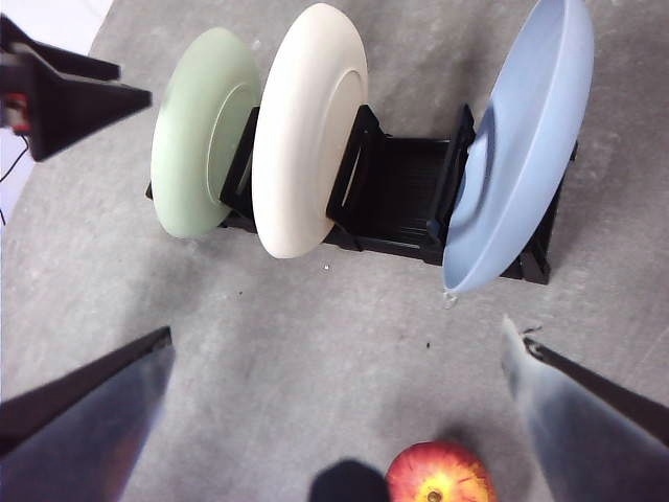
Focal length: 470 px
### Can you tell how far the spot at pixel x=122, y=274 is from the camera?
About 24.0 inches

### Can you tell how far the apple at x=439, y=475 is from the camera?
About 11.7 inches

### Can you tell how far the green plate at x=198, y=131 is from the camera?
About 15.2 inches

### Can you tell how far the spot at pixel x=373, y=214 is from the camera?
About 17.6 inches

